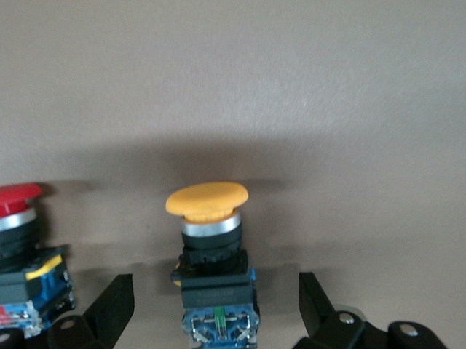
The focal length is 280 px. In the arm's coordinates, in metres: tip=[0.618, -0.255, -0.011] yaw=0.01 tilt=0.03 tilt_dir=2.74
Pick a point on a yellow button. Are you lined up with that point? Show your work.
Yellow button: at (206, 203)
Where the gripper would land: (216, 278)
Error right in the image ≈ -0.001 m
Error up in the image ≈ 0.051 m
Image right, in the arm's axes = (cos(yaw), sin(yaw)) = (cos(0.01), sin(0.01)) = (1.000, 0.010)
Image up, in the arm's axes = (-sin(yaw), cos(yaw)) = (-0.010, 1.000)
Move = error right × image right + error up × image up = -0.001 × (1.000, 0.010) + 0.051 × (-0.010, 1.000) = (-0.002, 0.051) m
New position = tip + move = (0.618, -0.255) + (-0.002, 0.051) = (0.616, -0.204) m
Length of the move = √((-0.002)² + 0.051²) = 0.051 m
Lined up (within 0.02 m)? 0.051 ≥ 0.02, so no
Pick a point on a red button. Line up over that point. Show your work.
Red button: at (13, 195)
Where the gripper would land: (216, 278)
Error right in the image ≈ -0.093 m
Error up in the image ≈ 0.054 m
Image right, in the arm's axes = (cos(yaw), sin(yaw)) = (cos(0.01), sin(0.01)) = (1.000, 0.010)
Image up, in the arm's axes = (-sin(yaw), cos(yaw)) = (-0.010, 1.000)
Move = error right × image right + error up × image up = -0.093 × (1.000, 0.010) + 0.054 × (-0.010, 1.000) = (-0.094, 0.053) m
New position = tip + move = (0.618, -0.255) + (-0.094, 0.053) = (0.524, -0.202) m
Length of the move = √((-0.094)² + 0.053²) = 0.108 m
Lined up to begin with (within 0.02 m)? 0.108 ≥ 0.02, so no
